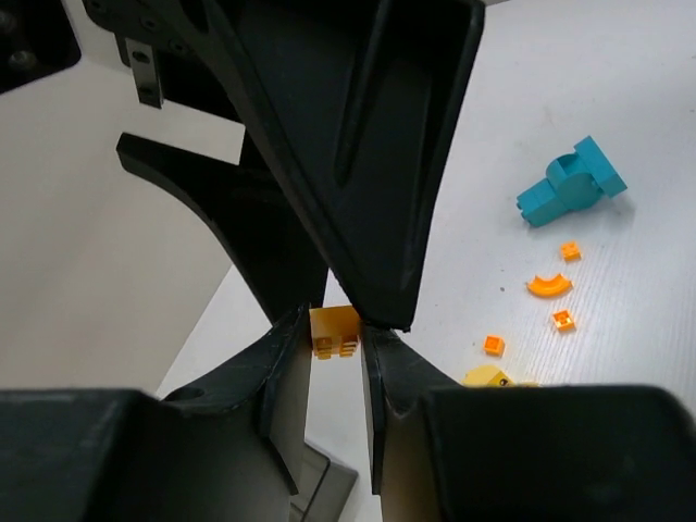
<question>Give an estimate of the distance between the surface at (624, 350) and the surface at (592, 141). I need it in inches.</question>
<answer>8.6 inches</answer>
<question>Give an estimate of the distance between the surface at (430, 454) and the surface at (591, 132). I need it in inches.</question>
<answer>23.5 inches</answer>
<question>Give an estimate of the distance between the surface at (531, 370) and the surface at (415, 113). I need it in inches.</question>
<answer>14.7 inches</answer>
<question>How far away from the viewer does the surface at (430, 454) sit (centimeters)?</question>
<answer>3.0 centimeters</answer>
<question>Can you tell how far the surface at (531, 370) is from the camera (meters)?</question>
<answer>0.414 meters</answer>
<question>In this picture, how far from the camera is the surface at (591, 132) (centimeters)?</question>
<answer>52.1 centimeters</answer>
